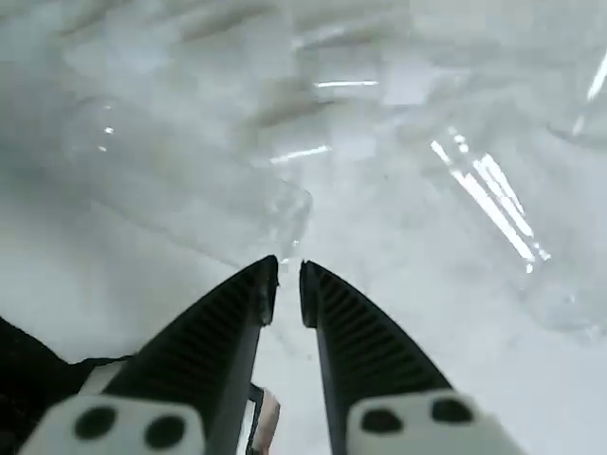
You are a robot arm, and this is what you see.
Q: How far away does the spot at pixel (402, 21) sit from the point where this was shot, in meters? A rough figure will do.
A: 0.16
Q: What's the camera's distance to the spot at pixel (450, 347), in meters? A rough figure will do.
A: 0.23
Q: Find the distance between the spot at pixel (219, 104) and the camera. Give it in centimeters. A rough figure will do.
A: 18
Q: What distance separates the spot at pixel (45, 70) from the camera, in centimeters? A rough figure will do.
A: 17
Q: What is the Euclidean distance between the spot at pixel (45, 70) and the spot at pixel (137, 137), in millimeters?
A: 43
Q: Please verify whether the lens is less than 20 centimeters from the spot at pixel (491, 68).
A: Yes
